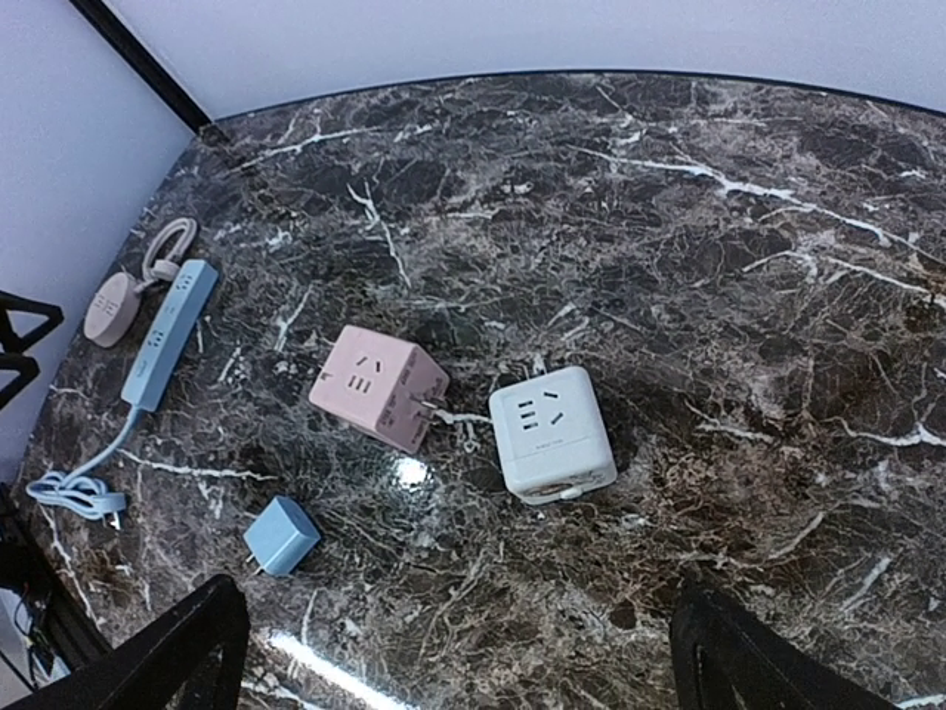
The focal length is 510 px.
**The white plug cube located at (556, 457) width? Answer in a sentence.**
The white plug cube located at (556, 457) has a width of 5.6 centimetres.

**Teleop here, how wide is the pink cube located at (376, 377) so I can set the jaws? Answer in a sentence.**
The true width of the pink cube located at (376, 377) is 6.9 centimetres.

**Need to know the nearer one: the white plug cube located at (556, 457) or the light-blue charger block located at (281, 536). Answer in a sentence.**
Looking at the white plug cube located at (556, 457) and the light-blue charger block located at (281, 536), what sits nearer the lens is the white plug cube.

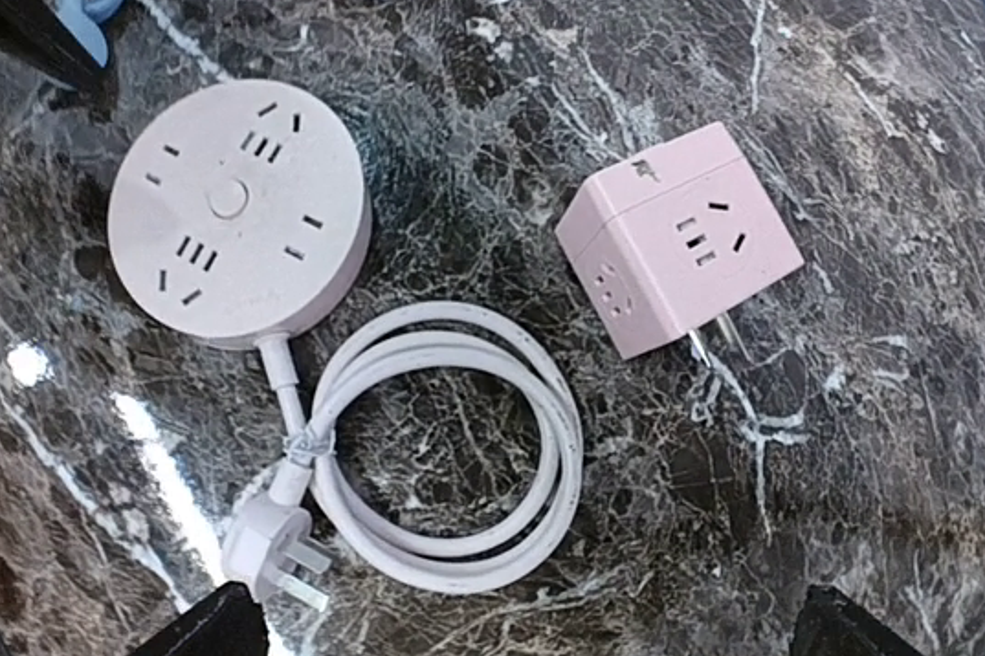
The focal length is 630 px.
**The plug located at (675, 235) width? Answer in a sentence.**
The plug located at (675, 235) has a width of 7.5 centimetres.

